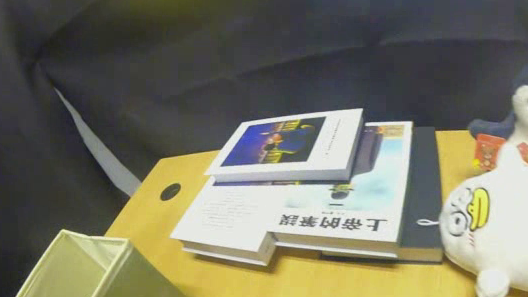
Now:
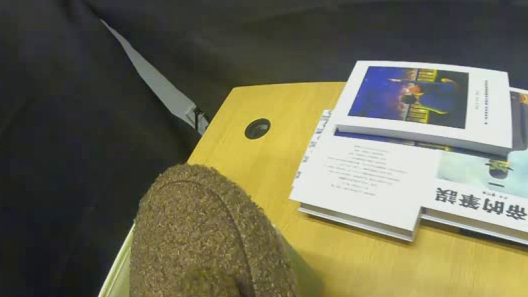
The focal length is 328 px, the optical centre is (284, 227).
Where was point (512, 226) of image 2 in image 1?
[348, 236]
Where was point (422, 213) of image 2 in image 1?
[272, 238]
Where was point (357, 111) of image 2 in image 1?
[228, 162]
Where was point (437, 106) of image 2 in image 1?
[290, 148]
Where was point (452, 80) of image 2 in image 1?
[310, 125]
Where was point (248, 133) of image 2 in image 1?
[163, 196]
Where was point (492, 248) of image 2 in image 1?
[351, 268]
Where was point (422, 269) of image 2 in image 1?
[283, 293]
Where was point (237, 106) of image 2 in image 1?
[159, 175]
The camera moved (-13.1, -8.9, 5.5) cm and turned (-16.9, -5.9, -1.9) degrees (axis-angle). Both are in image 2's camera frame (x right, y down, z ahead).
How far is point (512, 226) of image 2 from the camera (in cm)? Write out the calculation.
Match in image 1: (348, 236)
Lens distortion: too large to triangulate
Estimated depth ≈ 28.7 cm
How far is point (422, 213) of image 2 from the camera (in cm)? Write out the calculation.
Match in image 1: (272, 238)
Lens distortion: too large to triangulate
Estimated depth ≈ 36.0 cm
